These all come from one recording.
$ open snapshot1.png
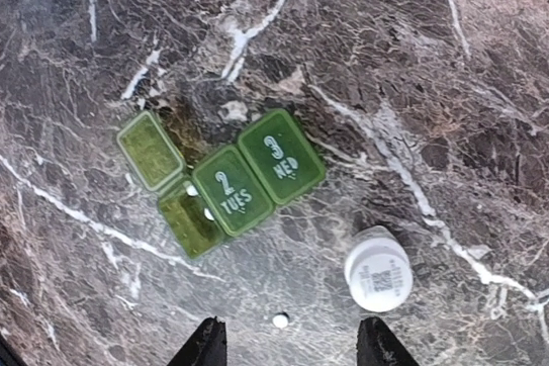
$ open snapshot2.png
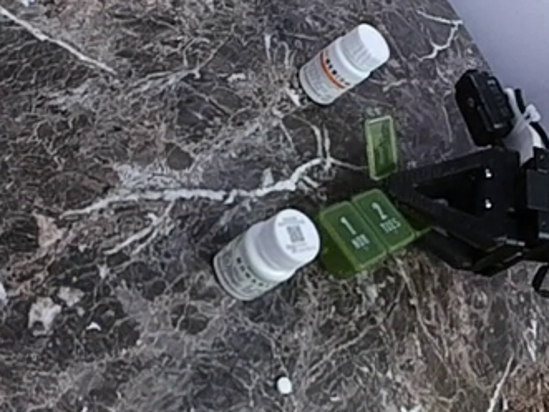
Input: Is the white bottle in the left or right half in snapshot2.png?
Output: right
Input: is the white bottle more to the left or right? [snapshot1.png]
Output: right
